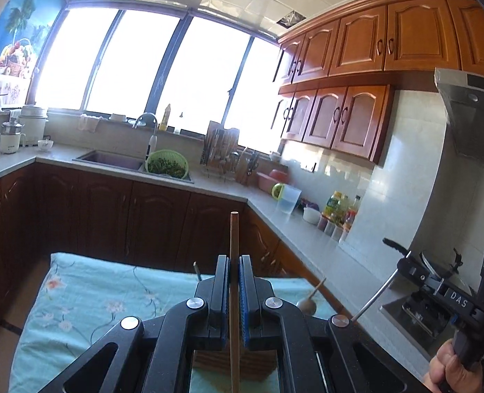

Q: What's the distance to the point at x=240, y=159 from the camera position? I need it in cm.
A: roughly 167 centimetres
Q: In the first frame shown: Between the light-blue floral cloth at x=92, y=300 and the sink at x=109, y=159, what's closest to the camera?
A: the light-blue floral cloth
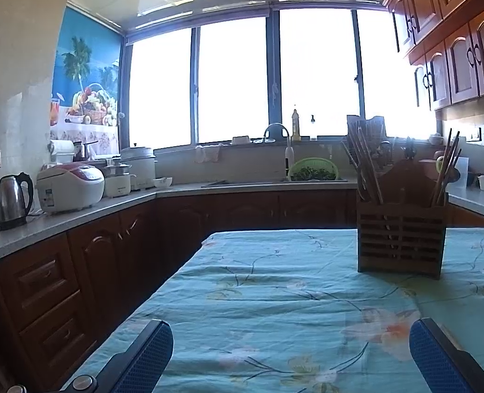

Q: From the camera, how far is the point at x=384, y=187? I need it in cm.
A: roughly 45 centimetres
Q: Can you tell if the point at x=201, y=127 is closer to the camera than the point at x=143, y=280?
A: no
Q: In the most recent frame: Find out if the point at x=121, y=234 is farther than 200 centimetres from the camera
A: no
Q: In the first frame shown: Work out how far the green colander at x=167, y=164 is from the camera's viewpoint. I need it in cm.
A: roughly 139 centimetres
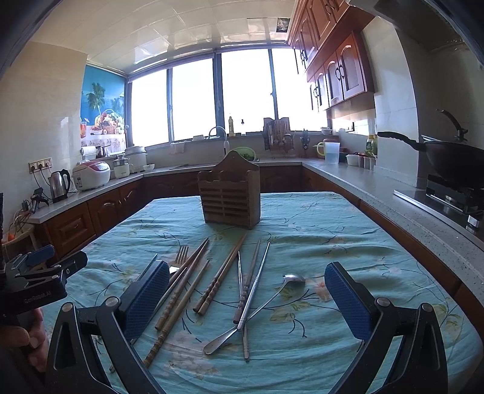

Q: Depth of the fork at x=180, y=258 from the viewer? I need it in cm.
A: roughly 34 centimetres
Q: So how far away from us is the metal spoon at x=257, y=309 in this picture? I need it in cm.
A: roughly 21 centimetres
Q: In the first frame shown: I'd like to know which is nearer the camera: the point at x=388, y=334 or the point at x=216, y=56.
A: the point at x=388, y=334
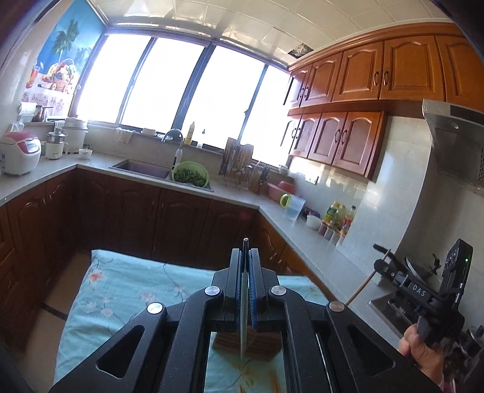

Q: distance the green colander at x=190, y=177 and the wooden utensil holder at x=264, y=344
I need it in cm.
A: roughly 132 centimetres
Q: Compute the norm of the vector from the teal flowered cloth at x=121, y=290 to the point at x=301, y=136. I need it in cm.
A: roughly 165 centimetres
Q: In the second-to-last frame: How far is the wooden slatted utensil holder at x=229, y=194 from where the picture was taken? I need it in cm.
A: roughly 44 centimetres
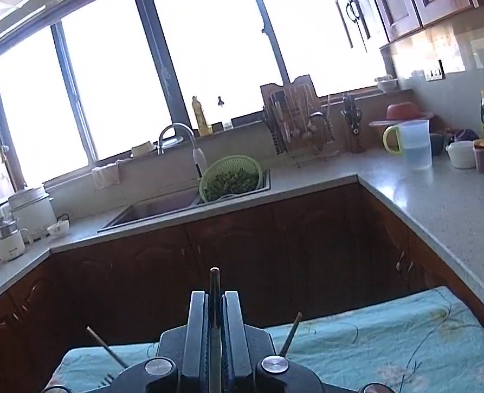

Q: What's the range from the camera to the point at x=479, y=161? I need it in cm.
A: roughly 83 centimetres
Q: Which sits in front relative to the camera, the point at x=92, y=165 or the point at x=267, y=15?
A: the point at x=267, y=15
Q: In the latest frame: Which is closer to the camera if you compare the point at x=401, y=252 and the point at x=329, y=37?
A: the point at x=401, y=252
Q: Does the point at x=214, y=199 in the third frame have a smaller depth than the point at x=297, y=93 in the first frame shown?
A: yes
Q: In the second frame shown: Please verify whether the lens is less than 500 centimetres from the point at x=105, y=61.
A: yes
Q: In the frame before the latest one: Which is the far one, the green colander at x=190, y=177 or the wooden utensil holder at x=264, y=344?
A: the green colander
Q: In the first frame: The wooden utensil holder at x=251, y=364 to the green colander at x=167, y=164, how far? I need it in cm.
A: roughly 134 centimetres
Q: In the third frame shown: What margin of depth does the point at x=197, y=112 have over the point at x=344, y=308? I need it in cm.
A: roughly 195 centimetres
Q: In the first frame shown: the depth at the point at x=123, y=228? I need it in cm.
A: roughly 115 centimetres
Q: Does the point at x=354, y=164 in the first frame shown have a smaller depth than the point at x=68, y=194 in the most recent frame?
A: yes
